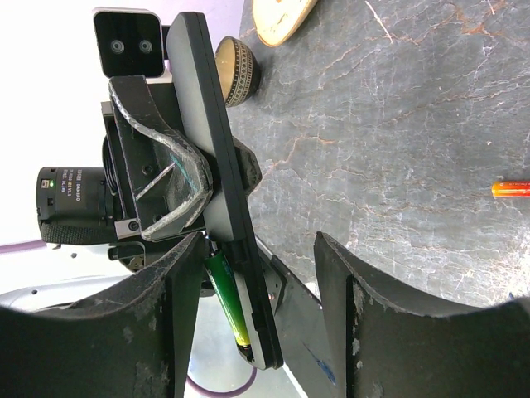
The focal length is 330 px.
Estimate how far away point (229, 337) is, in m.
0.613
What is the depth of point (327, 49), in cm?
39.0
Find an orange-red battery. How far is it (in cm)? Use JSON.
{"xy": [503, 188], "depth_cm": 21.3}
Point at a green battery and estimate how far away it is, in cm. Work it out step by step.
Position in the image: (218, 269)
Edge pixels: (212, 255), (250, 344)
Apparent size = sqrt((250 - 212)^2 + (344 - 255)^2) = 97 px
Actual size: about 4.2 cm
Distance from the camera = focal length * actual size / apparent size = 330 * 4.2 / 97 = 14.3 cm
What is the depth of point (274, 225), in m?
0.485
